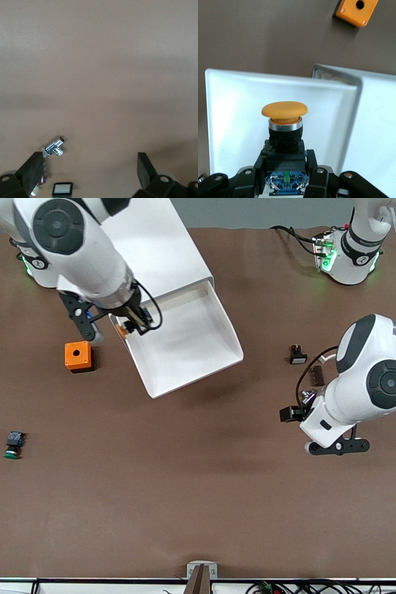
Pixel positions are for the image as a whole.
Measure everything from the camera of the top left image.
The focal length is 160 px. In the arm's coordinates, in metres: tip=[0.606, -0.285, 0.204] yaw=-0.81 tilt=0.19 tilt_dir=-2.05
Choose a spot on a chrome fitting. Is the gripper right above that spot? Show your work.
Chrome fitting: pixel (55, 145)
Spot straight below the gripper: (89, 103)
Offset right in the picture ≈ -0.083 m
Offset up in the picture ≈ -0.095 m
Picture right, in the arm's axes = (cos(yaw), sin(yaw)) = (cos(-0.81), sin(-0.81)) = (0.689, -0.724)
Picture up, in the arm's axes = (-sin(yaw), cos(yaw)) = (0.724, 0.689)
Move = offset right × picture right + offset up × picture up = -0.083 × (0.689, -0.724) + (-0.095) × (0.724, 0.689) = (-0.126, -0.005) m
Goal = tip + move = (0.606, -0.285) + (-0.126, -0.005) = (0.480, -0.290) m
Length of the move = √((-0.126)² + (-0.005)²) = 0.126 m
Lined up (within 0.02 m)? 0.126 ≥ 0.02, so no
